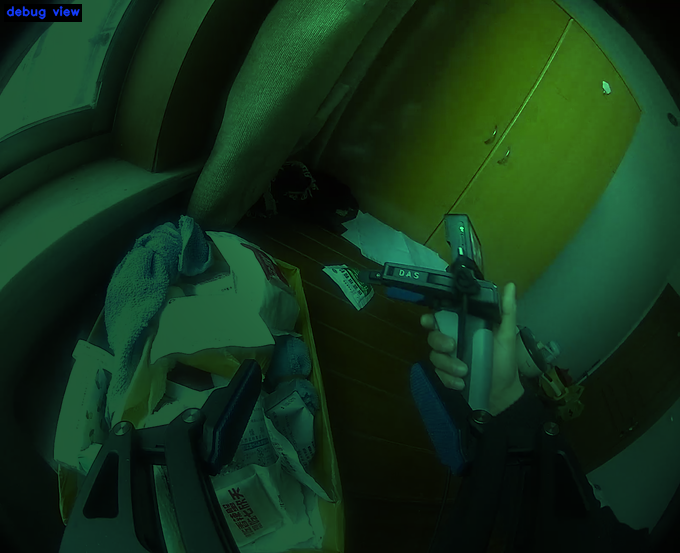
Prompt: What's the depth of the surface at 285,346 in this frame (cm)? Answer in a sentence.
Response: The camera is 20.4 cm from the surface at 285,346.

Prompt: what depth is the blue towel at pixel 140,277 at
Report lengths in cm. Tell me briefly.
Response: About 15.5 cm.

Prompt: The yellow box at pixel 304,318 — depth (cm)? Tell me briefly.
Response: Maybe 25.5 cm.

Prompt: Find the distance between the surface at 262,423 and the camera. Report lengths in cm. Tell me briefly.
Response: 14.4 cm.

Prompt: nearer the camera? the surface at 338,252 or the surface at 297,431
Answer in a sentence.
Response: Pretty sure it's the surface at 297,431.

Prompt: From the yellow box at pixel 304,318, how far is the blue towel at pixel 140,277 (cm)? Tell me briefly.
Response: ~15.6 cm

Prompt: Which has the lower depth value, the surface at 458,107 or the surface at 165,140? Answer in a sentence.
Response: It's the surface at 165,140.

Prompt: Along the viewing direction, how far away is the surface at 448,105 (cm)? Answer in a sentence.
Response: The camera is 50.6 cm from the surface at 448,105.

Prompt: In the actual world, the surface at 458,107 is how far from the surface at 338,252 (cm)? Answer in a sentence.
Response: My estimate is 52.3 cm.

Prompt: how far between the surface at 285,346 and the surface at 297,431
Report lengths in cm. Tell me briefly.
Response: Looks like 7.2 cm.

